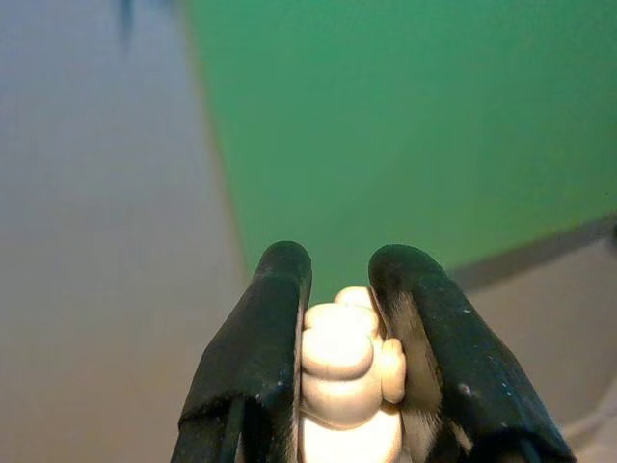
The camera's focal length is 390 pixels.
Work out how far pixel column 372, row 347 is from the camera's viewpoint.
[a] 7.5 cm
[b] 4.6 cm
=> [a] 7.5 cm
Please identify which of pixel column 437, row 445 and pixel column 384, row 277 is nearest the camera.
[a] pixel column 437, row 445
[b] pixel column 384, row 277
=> [a] pixel column 437, row 445
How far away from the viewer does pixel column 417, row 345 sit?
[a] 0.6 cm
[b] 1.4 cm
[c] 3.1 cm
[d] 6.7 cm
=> [d] 6.7 cm
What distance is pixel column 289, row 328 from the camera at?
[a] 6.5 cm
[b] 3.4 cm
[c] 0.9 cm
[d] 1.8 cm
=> [a] 6.5 cm
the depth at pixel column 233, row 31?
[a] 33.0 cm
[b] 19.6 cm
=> [b] 19.6 cm
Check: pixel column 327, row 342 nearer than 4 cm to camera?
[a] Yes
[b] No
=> [b] No
